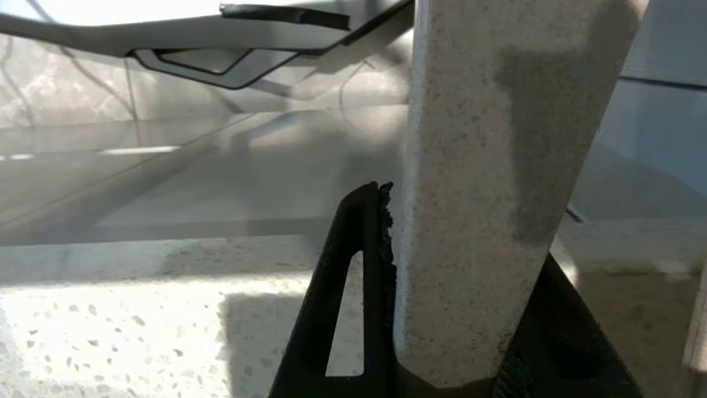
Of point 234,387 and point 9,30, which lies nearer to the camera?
Point 234,387
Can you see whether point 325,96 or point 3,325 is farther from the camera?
Point 325,96
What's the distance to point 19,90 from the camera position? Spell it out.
One hundred one centimetres
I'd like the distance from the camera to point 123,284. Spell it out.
Seventeen centimetres
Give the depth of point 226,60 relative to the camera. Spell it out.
Eighty-one centimetres
